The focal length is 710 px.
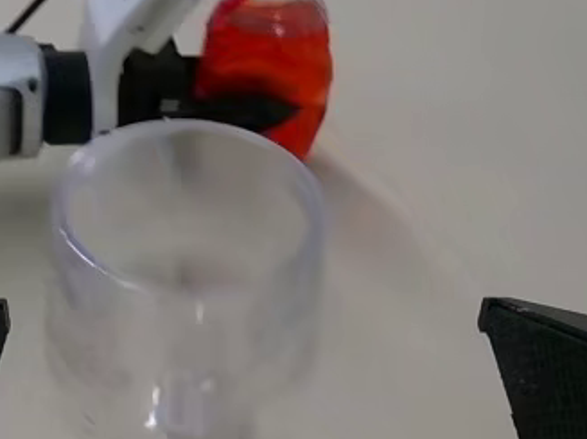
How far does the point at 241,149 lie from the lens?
0.18m

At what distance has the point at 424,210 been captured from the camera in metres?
0.44

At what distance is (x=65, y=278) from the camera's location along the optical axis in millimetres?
154

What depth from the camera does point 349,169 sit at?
461mm

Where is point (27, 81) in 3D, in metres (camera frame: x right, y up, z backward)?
(-0.126, 0.066, -0.324)

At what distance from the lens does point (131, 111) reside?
35.7cm

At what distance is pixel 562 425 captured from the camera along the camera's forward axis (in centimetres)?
9.0

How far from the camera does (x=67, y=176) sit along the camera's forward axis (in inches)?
6.33

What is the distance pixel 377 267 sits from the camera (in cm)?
40.1

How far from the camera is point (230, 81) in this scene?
37.7 centimetres

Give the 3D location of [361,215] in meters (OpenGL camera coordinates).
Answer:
(0.038, 0.002, -0.430)

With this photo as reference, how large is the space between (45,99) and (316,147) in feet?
0.63

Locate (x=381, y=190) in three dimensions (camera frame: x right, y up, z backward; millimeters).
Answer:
(52, 17, -450)
